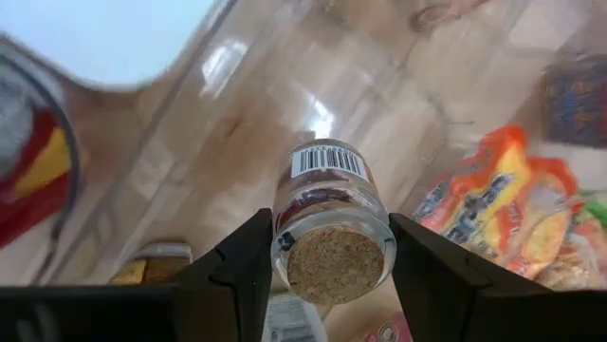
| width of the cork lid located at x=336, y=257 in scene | 28 mm |
